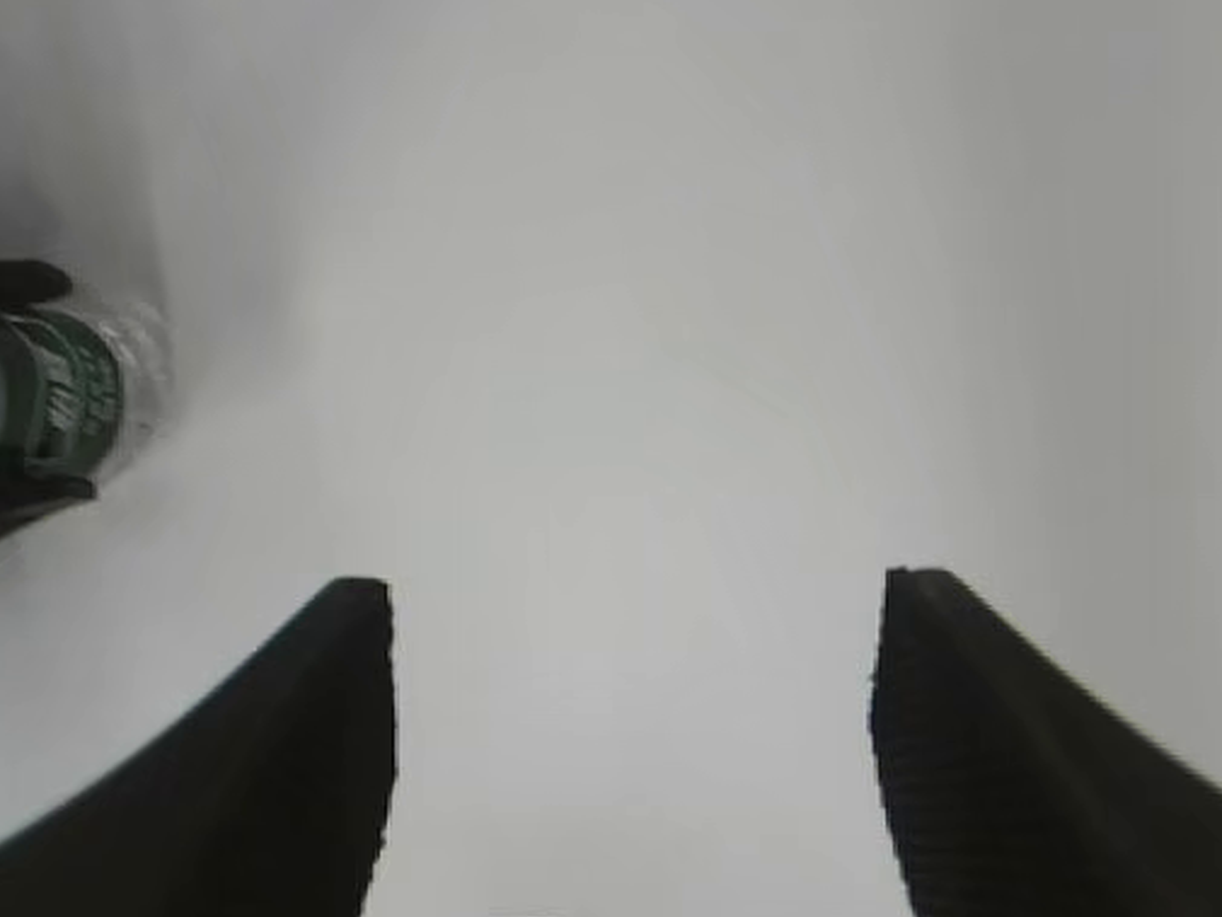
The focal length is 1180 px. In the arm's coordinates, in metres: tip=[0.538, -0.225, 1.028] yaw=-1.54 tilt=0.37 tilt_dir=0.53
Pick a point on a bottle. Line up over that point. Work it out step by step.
Bottle: at (3, 395)
Spot straight below the gripper: (767, 417)
Gap right in the picture ≈ -0.191 m
Gap up in the picture ≈ 0.010 m
Picture right, in the arm's axes = (cos(yaw), sin(yaw)) = (cos(-1.54), sin(-1.54)) = (0.031, -1.000)
Picture up, in the arm's axes = (-sin(yaw), cos(yaw)) = (1.000, 0.031)
Move = gap right · picture right + gap up · picture up = -0.191 · (0.031, -1.000) + 0.010 · (1.000, 0.031) = (0.004, 0.191) m
Target = tip + move = (0.538, -0.225) + (0.004, 0.191) = (0.542, -0.034) m
Length of the move = √(0.004² + 0.191²) = 0.191 m
Already lined up (within 0.02 m)? 0.191 ≥ 0.02, so no
